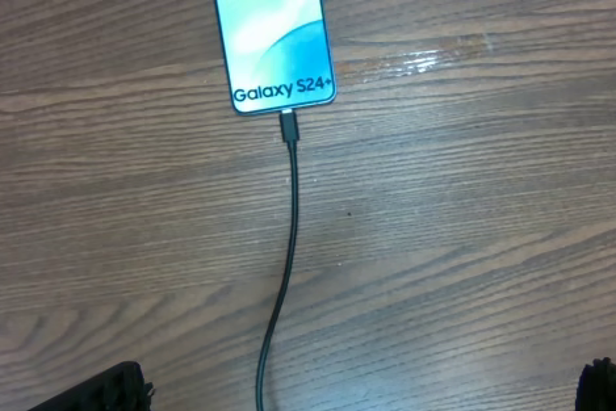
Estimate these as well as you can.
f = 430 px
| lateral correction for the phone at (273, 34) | Left |
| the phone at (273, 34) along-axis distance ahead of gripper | 26 centimeters |
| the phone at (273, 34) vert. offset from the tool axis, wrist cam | Up 7 centimeters |
